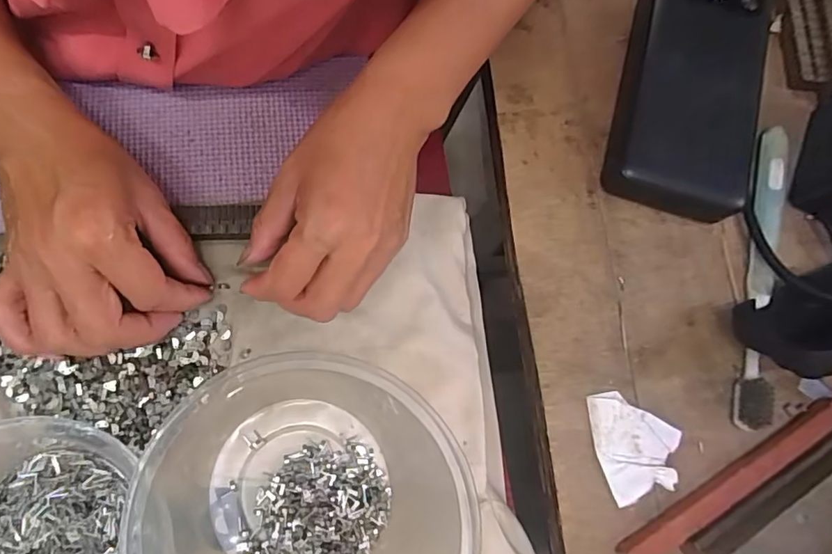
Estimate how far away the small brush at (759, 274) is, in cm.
29.7
